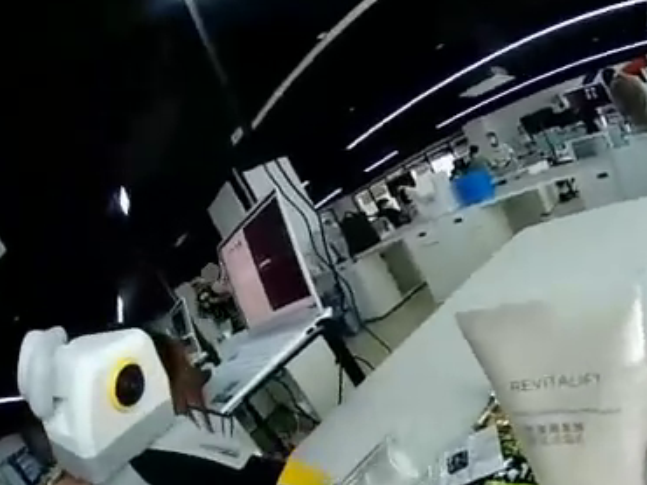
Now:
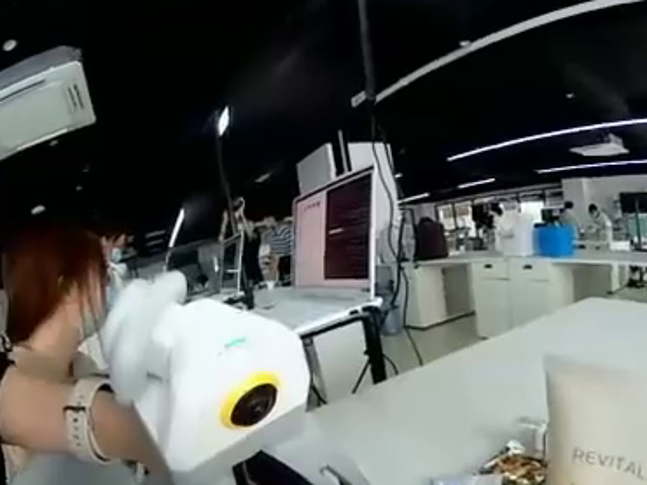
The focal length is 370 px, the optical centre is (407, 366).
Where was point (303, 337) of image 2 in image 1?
[275, 371]
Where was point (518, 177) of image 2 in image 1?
[420, 140]
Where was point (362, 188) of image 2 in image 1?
[273, 213]
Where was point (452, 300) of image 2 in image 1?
[401, 279]
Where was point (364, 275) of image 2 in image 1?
[306, 293]
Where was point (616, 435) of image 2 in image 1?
[537, 359]
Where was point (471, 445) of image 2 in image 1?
[459, 408]
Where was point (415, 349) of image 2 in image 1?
[379, 341]
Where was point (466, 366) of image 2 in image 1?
[430, 337]
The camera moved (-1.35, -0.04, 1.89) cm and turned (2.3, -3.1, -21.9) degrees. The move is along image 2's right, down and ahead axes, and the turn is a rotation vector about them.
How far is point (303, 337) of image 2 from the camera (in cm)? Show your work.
Same point in image 1: (275, 371)
Lens distortion: too large to triangulate
Estimated depth ~ 53.5 cm
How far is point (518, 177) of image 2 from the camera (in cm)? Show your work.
Same point in image 1: (420, 140)
Lens distortion: too large to triangulate
Estimated depth ~ 476.1 cm
